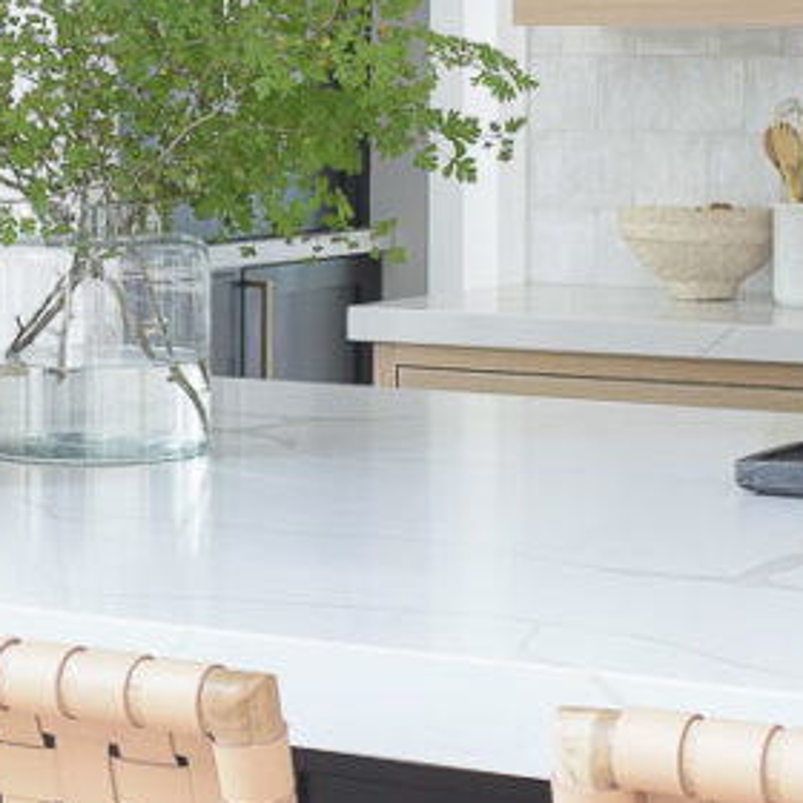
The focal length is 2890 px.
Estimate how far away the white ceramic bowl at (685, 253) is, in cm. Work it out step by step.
Edges: (620, 236), (770, 236)
Real size ≈ 22.1 cm
Size in pixels = 770 − 620 = 150 px
Depth = focal length × real size / size in pixels = 2890 × 22.1 / 150 = 425.8 cm
